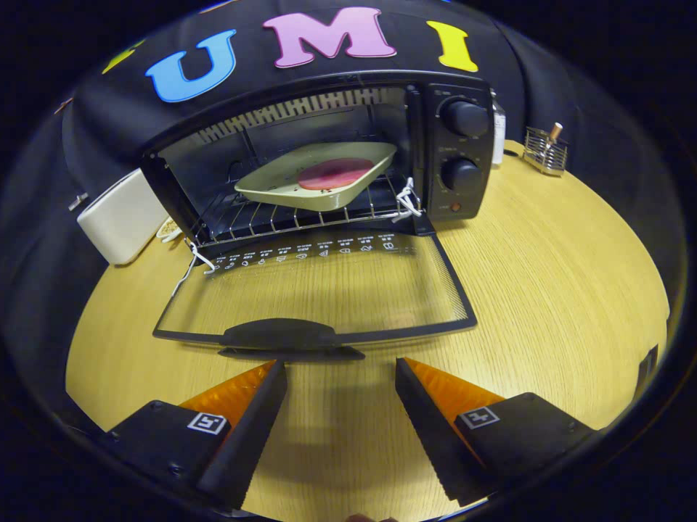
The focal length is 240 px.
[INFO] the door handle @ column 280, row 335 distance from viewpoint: 13.5 centimetres
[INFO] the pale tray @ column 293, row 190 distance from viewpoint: 21.0 centimetres
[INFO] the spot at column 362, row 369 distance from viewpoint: 16.0 centimetres
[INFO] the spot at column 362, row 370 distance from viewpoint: 16.0 centimetres
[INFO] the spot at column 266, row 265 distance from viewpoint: 24.7 centimetres
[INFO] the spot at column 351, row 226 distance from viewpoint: 25.1 centimetres
